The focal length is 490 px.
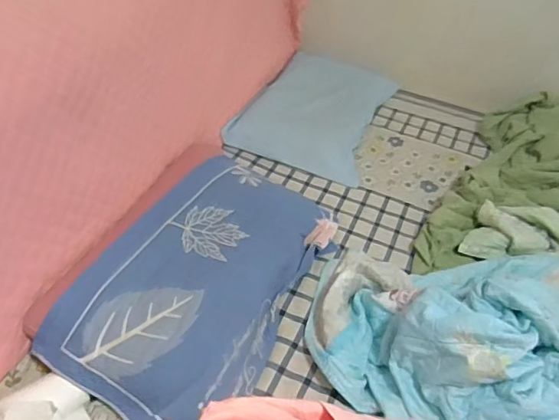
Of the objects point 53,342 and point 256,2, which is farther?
point 256,2

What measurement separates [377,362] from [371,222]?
0.450 metres

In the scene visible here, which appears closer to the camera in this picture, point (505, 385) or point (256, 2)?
point (505, 385)

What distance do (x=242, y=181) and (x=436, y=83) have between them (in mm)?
1301

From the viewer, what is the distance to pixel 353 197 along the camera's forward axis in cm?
142.8

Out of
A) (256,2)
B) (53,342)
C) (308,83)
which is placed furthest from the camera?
(308,83)

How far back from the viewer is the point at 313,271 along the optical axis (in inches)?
47.63

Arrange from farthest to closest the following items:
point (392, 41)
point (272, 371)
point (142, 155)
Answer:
point (392, 41), point (142, 155), point (272, 371)

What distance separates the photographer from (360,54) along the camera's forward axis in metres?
2.144

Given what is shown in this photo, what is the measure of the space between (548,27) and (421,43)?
0.503 metres

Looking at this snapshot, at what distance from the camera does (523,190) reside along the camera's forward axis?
1.394 m

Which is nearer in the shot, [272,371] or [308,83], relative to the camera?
[272,371]

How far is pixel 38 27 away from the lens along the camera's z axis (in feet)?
2.681

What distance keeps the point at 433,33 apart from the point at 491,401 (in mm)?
1668

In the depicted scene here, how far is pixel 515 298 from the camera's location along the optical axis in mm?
932

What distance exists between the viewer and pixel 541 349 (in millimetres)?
952

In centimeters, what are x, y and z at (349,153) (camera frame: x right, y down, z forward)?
(22.3, -17.9, 156.7)

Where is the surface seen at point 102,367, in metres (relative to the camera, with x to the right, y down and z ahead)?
(-0.314, 0.280, 0.877)

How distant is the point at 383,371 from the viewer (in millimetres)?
1012

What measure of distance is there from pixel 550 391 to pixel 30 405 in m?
0.928

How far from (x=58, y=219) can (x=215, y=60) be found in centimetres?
62.9

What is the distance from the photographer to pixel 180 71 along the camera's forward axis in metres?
1.206

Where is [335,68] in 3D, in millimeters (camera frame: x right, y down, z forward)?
(218, -554, 1931)
